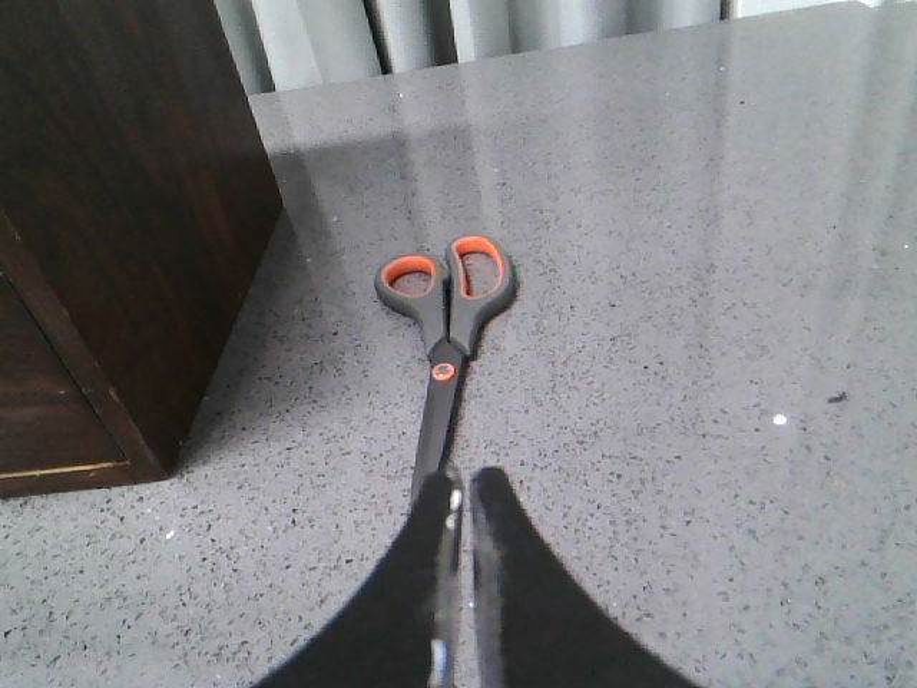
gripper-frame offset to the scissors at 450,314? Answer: 0.4 centimetres left, then 5.2 centimetres down, then 25.0 centimetres forward
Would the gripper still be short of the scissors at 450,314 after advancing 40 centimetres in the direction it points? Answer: No
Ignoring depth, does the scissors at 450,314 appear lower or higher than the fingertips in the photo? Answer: Higher
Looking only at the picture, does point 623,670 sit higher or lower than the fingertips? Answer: Lower
